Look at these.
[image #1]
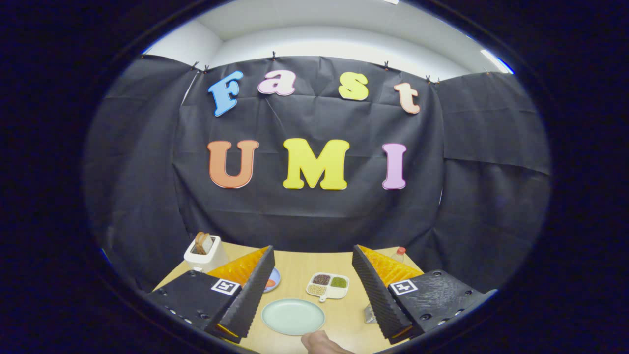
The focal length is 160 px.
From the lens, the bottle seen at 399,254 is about 0.438 m away.
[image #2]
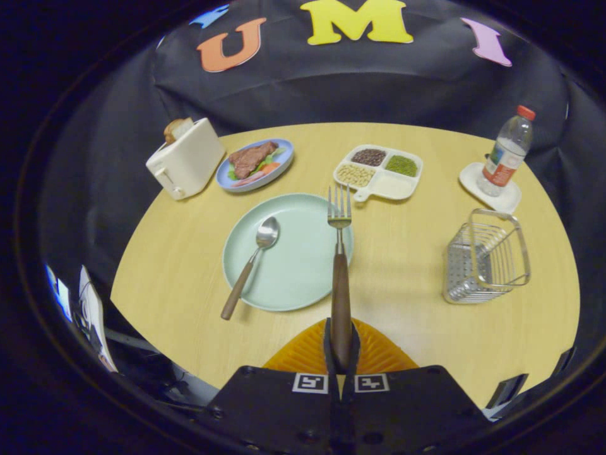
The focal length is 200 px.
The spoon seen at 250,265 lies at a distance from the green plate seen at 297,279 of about 0.074 m.
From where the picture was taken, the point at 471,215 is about 0.169 m away.
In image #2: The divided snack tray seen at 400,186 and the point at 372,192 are 0.060 m apart.
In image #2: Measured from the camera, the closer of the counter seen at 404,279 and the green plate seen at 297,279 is the counter.
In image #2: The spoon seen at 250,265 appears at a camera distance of 0.295 m.
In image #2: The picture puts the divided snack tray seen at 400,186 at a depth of 0.332 m.
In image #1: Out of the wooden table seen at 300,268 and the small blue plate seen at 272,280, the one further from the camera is the wooden table.
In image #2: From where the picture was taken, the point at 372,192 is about 0.327 m away.
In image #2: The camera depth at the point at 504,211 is 0.231 m.
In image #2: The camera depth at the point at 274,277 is 0.291 m.
